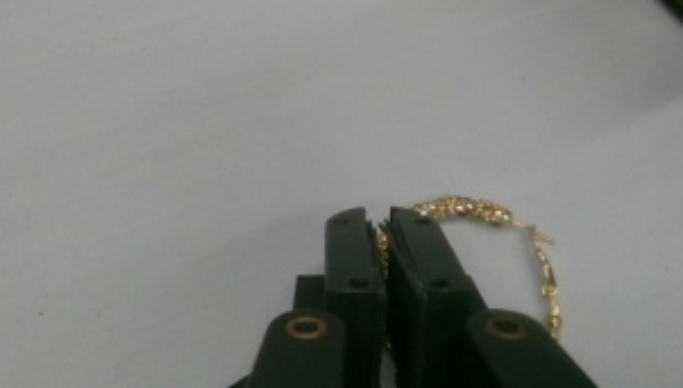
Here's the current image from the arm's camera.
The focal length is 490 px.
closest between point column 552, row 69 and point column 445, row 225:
Point column 445, row 225
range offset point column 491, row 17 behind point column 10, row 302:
4.1 centimetres
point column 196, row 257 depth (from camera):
11.7 centimetres
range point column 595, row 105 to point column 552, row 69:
1.6 centimetres
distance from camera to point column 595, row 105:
13.8 centimetres
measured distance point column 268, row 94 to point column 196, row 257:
5.1 centimetres
